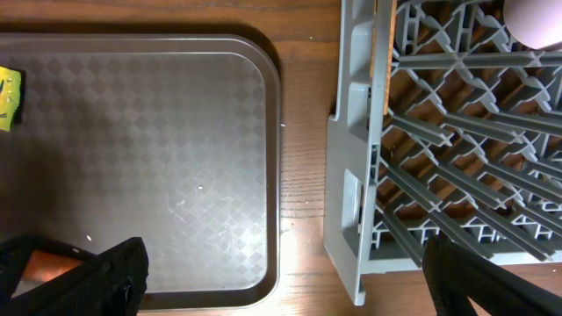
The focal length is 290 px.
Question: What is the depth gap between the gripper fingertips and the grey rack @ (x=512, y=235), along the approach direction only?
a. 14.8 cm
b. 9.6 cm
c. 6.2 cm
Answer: a. 14.8 cm

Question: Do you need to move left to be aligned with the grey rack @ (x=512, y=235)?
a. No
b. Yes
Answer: a. No

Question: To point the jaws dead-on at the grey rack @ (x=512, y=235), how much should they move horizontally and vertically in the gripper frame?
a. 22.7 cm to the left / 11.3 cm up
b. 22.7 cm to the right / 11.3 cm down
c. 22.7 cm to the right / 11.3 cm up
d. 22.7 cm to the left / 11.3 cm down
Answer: b. 22.7 cm to the right / 11.3 cm down

